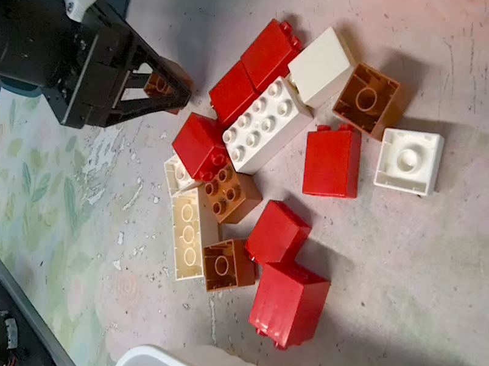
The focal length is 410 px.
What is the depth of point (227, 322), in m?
0.317
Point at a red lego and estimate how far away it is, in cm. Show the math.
Pixel: (332, 148)
Opposite edges: (305, 159), (358, 163)
Apparent span = sqrt((358 - 305)^2 + (163 - 159)^2) = 53 px
Physical span: about 3.4 cm
Distance = focal length * physical span / apparent span = 410 * 3.4 / 53 = 26.3 cm
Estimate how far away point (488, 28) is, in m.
0.225
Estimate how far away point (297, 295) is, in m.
0.245
